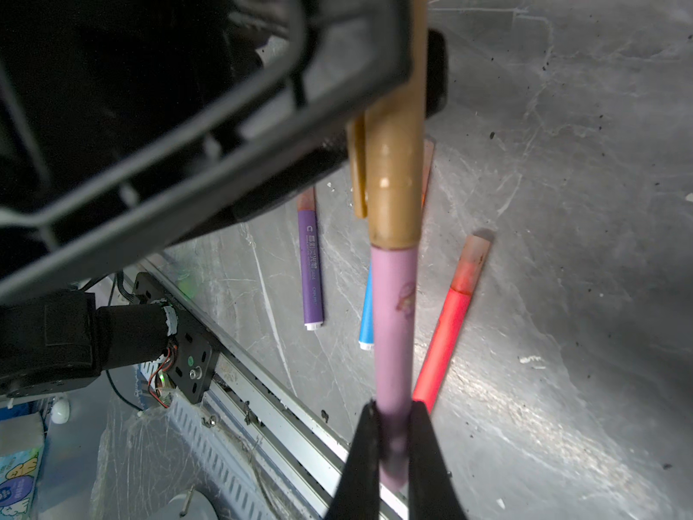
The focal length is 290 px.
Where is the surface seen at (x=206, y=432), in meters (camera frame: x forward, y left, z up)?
(0.344, 0.145, -0.172)

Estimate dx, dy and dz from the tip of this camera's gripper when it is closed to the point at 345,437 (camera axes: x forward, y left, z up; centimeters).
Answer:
(14.7, 1.3, -8.6)

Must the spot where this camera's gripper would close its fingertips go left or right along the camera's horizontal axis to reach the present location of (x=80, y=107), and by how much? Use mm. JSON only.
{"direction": "left", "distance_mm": 60}

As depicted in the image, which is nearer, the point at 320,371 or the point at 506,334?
the point at 506,334

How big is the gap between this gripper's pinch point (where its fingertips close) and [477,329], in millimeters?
114

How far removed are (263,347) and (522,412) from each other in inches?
9.19

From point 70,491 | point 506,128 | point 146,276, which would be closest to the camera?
point 506,128

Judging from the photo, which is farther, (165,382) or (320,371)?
(165,382)

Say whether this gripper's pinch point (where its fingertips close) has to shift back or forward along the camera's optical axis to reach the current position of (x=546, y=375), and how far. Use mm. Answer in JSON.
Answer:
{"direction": "forward", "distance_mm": 62}

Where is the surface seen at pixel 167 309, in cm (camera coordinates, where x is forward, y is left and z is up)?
(38.4, 20.5, -5.4)

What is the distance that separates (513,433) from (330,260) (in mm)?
178

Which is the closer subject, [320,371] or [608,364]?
[608,364]

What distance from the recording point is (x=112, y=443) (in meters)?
0.470

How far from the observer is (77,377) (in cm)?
31.1

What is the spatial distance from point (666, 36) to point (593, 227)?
4.03 inches

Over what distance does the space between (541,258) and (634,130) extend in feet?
0.265

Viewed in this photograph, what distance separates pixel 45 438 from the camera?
630 millimetres

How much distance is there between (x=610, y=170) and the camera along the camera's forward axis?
0.464ft

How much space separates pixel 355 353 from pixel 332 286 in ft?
0.185

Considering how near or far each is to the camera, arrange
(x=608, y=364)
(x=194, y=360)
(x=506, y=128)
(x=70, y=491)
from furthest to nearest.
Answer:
1. (x=70, y=491)
2. (x=194, y=360)
3. (x=506, y=128)
4. (x=608, y=364)

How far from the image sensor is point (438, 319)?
0.654ft

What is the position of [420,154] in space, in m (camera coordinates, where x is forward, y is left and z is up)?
(0.062, -0.017, 0.022)

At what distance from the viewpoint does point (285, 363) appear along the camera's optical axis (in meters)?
0.288

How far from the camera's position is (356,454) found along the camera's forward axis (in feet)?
0.236

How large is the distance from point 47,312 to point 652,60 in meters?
0.476

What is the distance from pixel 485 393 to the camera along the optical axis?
0.584 ft

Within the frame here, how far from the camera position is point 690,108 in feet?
0.398
